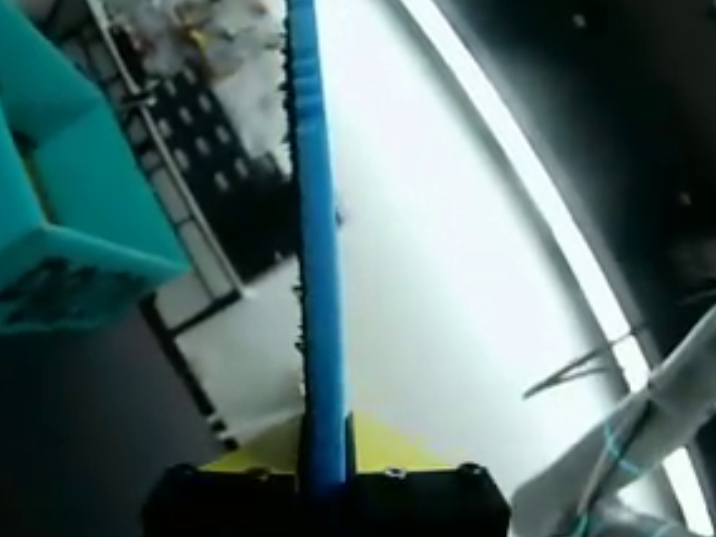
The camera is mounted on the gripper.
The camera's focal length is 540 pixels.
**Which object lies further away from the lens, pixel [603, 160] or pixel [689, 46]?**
Looking at pixel [603, 160] and pixel [689, 46], the one further back is pixel [603, 160].

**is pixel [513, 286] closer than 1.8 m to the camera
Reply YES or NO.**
NO

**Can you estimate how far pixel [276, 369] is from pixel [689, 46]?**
In the real scene, pixel [689, 46] and pixel [276, 369] are separated by 2.95 m, point to point.

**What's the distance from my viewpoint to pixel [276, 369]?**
Pixel [276, 369] appears at a camera distance of 3.13 m.

